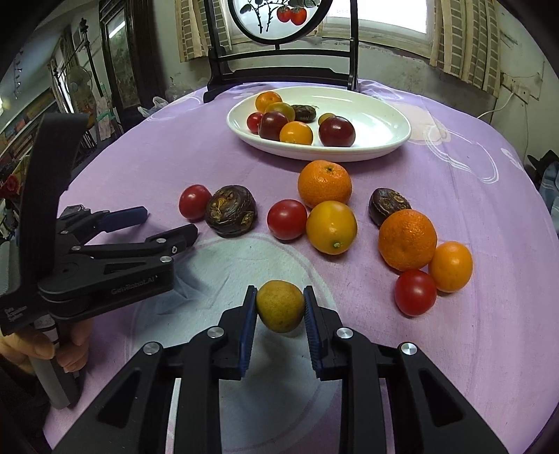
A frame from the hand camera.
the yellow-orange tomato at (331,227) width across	35 mm
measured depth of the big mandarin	157 mm
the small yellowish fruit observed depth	101 mm
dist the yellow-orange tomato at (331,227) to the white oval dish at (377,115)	271 mm
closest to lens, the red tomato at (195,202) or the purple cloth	the red tomato
